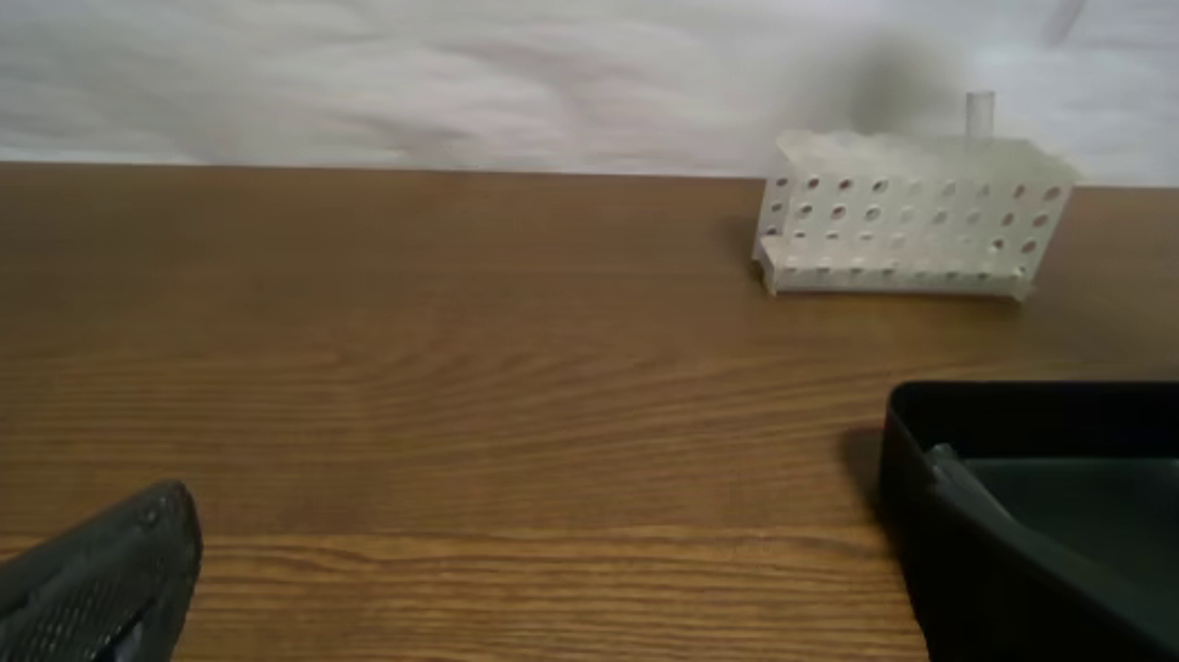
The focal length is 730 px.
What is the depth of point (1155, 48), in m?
0.607
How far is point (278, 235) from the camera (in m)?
0.524
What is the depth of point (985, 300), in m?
0.483
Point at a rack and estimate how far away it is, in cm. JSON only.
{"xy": [911, 213], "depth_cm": 45.8}
